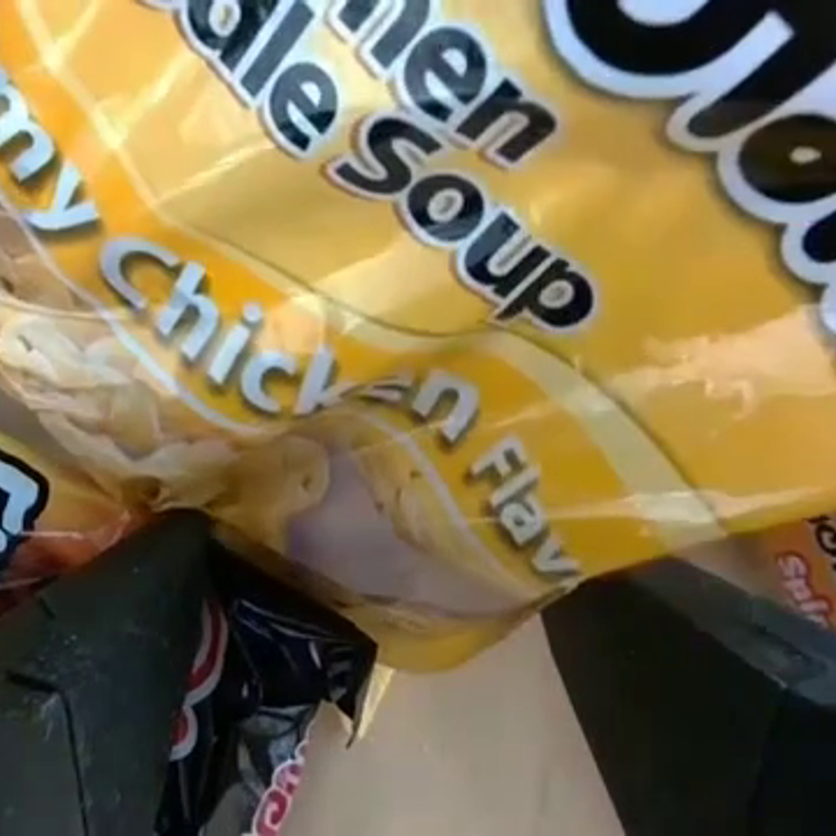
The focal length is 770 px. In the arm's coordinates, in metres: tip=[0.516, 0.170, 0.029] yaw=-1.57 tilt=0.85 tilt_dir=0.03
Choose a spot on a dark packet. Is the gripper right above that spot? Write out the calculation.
Dark packet: pixel (270, 674)
Where the gripper would land: (386, 545)
Offset right in the picture ≈ -0.016 m
Offset up in the picture ≈ -0.018 m
Picture right, in the arm's axes = (cos(yaw), sin(yaw)) = (cos(-1.57), sin(-1.57)) = (0.001, -1.000)
Picture up, in the arm's axes = (-sin(yaw), cos(yaw)) = (1.000, 0.001)
Move = offset right × picture right + offset up × picture up = -0.016 × (0.001, -1.000) + (-0.018) × (1.000, 0.001) = (-0.018, 0.016) m
New position = tip + move = (0.516, 0.170) + (-0.018, 0.016) = (0.498, 0.186) m
Distance to move = √((-0.018)² + 0.016²) = 0.024 m
Lined up (within 0.02 m)? 0.024 ≥ 0.02, so no
